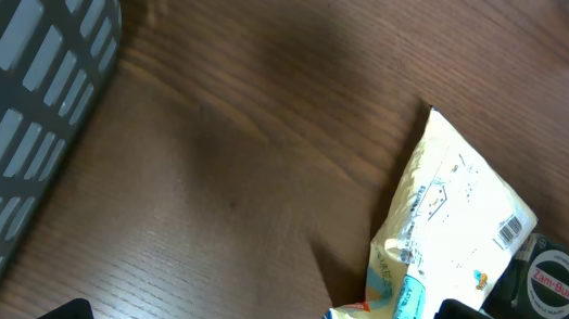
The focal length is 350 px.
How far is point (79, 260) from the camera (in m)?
0.247
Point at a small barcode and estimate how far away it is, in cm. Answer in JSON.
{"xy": [510, 229], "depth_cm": 26.4}
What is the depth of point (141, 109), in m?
0.260
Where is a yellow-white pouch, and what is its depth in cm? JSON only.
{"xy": [459, 222], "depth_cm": 24.9}
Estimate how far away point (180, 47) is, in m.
0.268
